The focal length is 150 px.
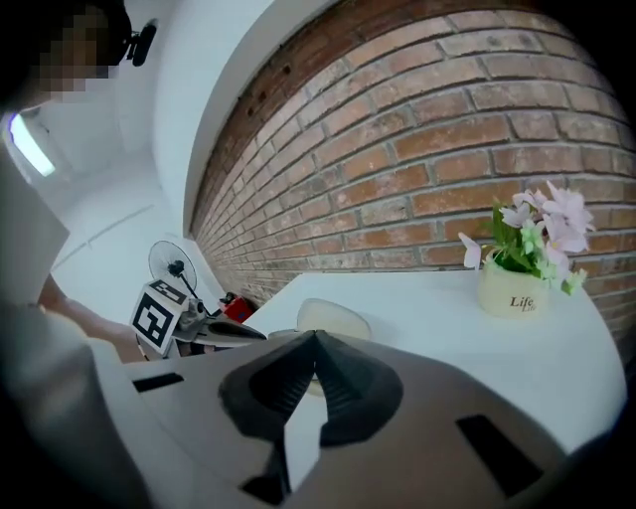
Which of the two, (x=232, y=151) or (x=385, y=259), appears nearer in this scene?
(x=385, y=259)

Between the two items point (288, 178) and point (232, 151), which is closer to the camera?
point (288, 178)

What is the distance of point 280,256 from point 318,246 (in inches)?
9.37

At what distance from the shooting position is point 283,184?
451 millimetres

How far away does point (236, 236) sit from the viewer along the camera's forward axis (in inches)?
33.87

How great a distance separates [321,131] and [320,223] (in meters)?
0.247

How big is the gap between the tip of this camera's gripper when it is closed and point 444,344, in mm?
215

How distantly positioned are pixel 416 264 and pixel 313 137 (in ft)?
1.341

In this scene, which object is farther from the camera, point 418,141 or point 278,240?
point 278,240

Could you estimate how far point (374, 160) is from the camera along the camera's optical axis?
0.276 metres

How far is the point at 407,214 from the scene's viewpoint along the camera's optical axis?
290 millimetres

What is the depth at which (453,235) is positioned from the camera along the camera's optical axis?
0.810 ft

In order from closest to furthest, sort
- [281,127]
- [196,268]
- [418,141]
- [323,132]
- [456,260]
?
[418,141], [456,260], [323,132], [281,127], [196,268]

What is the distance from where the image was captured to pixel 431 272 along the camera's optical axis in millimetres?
305

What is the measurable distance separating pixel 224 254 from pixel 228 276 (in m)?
0.410

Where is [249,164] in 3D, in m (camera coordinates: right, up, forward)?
(-0.256, 0.361, 0.495)

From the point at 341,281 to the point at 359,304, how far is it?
125 mm

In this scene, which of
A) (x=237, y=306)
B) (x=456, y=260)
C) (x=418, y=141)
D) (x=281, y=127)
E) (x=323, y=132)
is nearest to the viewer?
(x=418, y=141)

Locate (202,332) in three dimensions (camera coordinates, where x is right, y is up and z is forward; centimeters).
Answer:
(-15.7, -10.2, 16.5)

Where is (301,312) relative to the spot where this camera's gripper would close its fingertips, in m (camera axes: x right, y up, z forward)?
(-0.024, -0.060, 0.195)

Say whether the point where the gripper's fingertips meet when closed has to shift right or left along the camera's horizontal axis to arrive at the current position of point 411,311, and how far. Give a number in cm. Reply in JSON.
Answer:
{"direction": "right", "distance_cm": 18.5}

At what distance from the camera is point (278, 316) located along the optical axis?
1.293ft

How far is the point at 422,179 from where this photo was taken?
23.9 centimetres

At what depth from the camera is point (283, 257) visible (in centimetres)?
65.2

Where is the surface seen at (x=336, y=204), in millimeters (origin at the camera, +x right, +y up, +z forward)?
(52, 143, 382)

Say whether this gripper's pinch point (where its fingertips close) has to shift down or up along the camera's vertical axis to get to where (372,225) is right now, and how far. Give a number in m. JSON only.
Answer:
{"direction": "up", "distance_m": 0.135}

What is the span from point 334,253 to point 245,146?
0.519m
